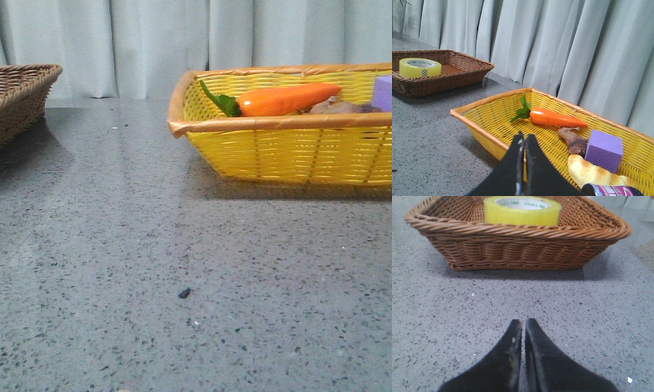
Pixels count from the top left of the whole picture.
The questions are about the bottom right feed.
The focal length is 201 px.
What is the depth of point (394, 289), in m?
0.21
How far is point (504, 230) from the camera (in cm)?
19.3
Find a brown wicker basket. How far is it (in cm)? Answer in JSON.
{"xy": [515, 242], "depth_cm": 20.8}
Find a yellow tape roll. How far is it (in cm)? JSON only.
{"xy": [521, 210], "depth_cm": 25.1}
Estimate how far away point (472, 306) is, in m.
0.20
